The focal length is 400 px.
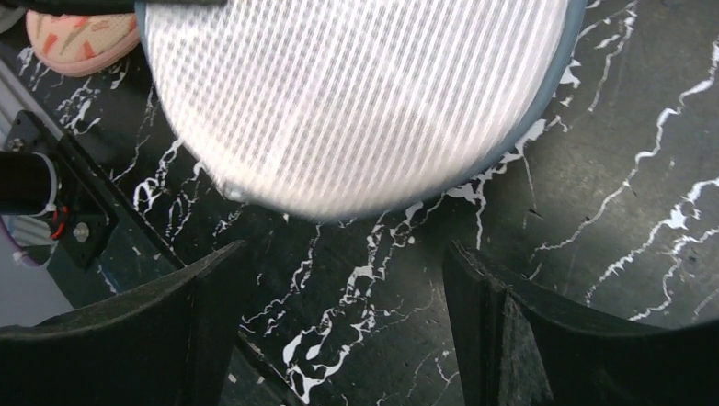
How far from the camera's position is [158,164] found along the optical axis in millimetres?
356

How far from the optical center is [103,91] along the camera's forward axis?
1.286 ft

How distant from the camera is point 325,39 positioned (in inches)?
5.48

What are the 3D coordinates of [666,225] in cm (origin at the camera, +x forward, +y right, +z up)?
(19.9, 15.7, -1.2)

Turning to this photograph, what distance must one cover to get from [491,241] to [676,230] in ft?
0.300

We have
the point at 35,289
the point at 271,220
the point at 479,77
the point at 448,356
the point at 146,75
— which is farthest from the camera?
the point at 35,289

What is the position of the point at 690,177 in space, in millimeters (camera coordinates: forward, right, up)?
(195, 167, 13)

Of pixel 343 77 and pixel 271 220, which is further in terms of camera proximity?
pixel 271 220

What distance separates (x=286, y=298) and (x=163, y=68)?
0.191 metres

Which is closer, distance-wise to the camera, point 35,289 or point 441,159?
point 441,159

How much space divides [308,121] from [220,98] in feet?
0.116

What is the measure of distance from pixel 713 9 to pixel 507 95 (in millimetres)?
158

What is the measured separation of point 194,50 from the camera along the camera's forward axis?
150mm

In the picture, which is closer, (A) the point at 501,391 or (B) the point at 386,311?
(A) the point at 501,391

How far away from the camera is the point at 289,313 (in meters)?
0.295

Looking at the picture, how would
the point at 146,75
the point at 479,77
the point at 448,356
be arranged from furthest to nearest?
the point at 146,75 > the point at 448,356 > the point at 479,77

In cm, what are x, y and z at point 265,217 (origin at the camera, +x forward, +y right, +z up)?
(30.6, -7.2, -1.1)

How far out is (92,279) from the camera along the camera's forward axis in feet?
1.287

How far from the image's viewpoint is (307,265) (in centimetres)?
28.9

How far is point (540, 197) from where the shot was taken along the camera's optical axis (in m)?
0.225

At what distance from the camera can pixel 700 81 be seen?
0.194 meters

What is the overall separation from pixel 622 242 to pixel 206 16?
22.5cm

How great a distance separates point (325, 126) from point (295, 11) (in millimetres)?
44
